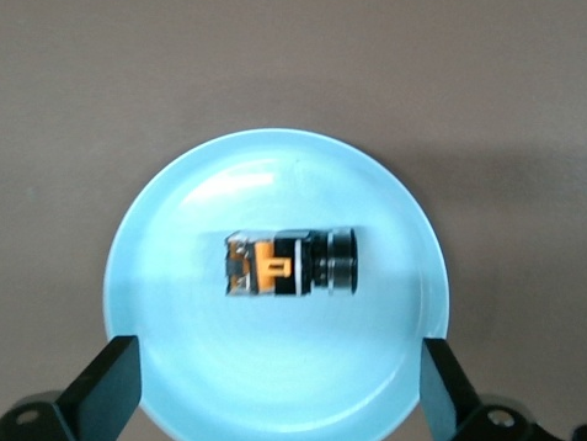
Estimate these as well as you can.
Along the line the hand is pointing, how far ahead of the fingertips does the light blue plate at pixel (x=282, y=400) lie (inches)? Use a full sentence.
The light blue plate at pixel (x=282, y=400) lies ahead of the gripper tips, along the gripper axis, by 3.9 inches.
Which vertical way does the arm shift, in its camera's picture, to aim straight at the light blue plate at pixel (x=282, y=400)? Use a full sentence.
Aiming the end effector at the light blue plate at pixel (x=282, y=400) requires, in the camera image, a move down.
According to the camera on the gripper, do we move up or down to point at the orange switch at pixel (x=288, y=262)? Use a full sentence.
In image space, the end effector points at the orange switch at pixel (x=288, y=262) after moving up.
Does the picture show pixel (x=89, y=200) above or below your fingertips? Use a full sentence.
In the picture, pixel (x=89, y=200) is above the fingertips.
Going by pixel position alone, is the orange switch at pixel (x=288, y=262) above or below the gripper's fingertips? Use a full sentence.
In the image, the orange switch at pixel (x=288, y=262) is above the gripper's fingertips.
